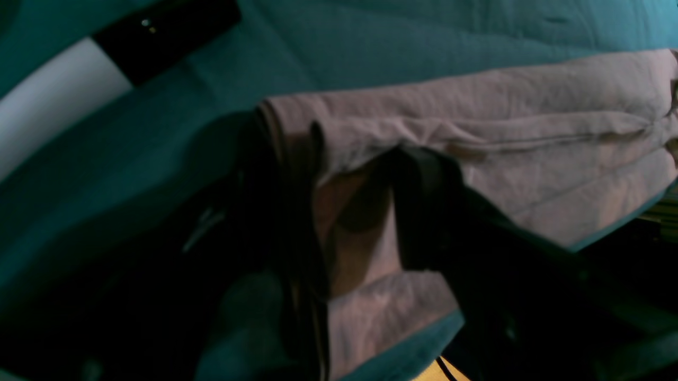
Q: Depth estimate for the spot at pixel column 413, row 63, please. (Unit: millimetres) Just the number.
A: 139
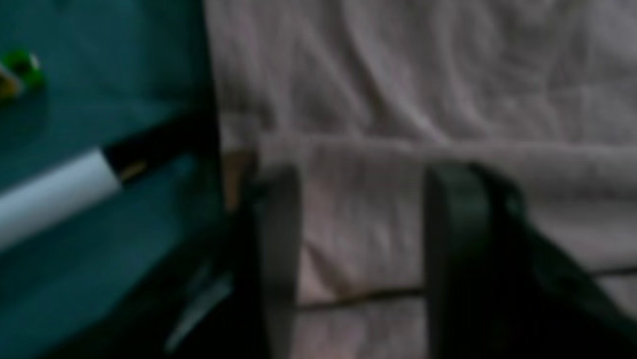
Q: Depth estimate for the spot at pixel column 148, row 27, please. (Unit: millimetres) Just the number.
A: 227
